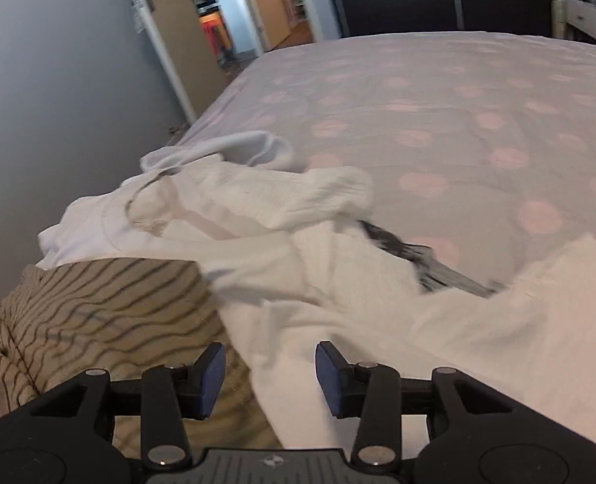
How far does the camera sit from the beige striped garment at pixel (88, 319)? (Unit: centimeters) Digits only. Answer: 20.4
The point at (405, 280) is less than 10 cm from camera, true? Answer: no
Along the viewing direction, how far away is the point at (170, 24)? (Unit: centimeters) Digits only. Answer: 162.8
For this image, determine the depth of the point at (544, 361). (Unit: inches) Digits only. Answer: 11.3
